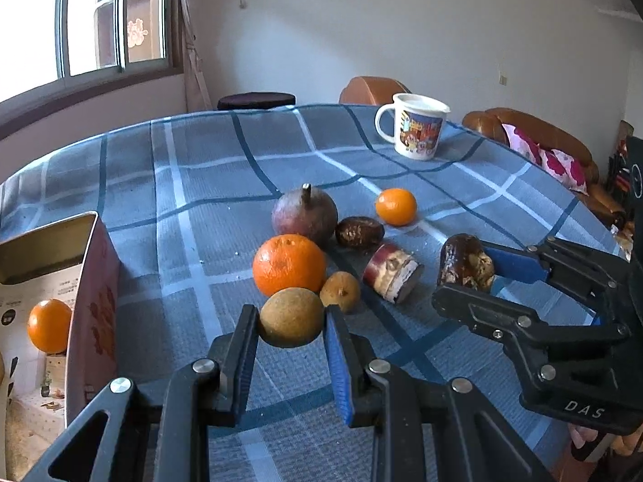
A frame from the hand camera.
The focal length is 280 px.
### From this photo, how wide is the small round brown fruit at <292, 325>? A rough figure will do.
3 cm

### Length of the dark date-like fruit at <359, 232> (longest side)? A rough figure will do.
4 cm

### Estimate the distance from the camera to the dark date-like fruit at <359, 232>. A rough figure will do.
21 cm

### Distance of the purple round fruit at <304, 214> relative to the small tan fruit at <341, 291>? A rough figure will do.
6 cm

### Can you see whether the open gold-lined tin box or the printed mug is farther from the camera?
The printed mug

